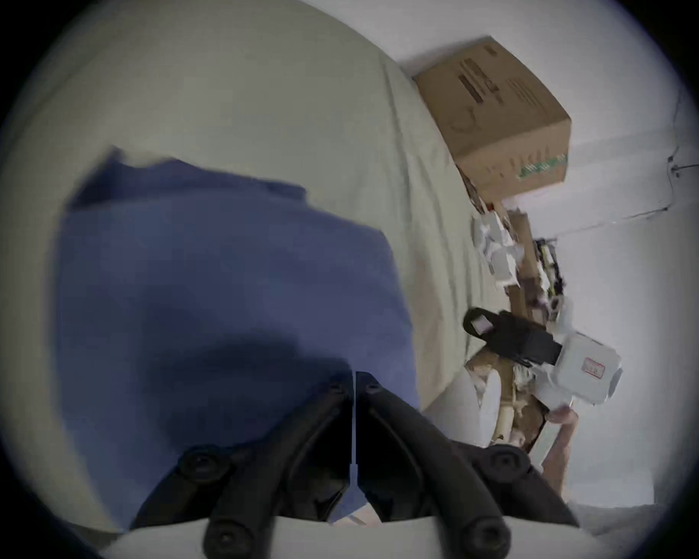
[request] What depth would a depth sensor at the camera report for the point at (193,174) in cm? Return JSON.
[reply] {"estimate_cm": 9.4}
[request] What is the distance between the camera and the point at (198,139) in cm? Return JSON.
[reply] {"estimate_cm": 9.7}
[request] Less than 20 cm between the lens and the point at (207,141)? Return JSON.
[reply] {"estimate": true}
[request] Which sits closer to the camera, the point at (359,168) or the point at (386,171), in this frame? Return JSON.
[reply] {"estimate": "point at (359,168)"}
